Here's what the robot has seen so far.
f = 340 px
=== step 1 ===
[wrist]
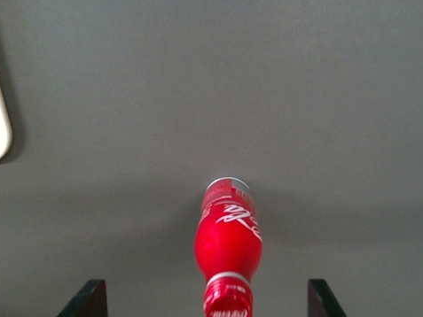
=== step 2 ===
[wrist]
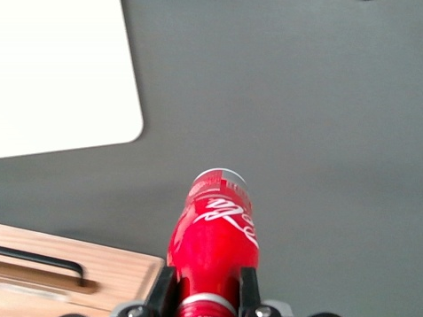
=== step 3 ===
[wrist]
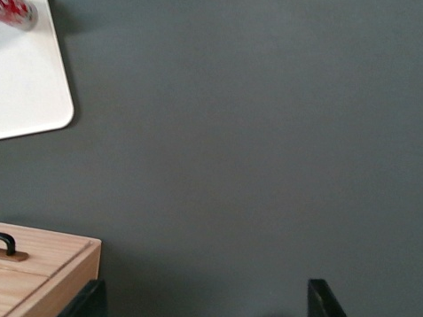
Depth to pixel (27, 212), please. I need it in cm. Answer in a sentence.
That's 65.9 cm.
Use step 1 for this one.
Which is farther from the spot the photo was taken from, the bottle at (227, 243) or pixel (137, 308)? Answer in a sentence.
Pixel (137, 308), it's more distant.
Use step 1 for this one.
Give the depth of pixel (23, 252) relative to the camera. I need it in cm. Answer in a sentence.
I'd estimate 37.5 cm.
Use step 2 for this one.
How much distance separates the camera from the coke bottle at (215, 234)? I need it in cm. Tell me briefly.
Roughly 16.3 cm from the viewpoint.
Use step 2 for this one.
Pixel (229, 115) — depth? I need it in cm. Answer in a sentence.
It's 55.8 cm away.
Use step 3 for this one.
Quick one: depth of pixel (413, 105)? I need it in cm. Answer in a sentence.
It's 61.2 cm away.
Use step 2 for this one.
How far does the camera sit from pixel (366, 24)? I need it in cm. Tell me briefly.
About 51.8 cm.
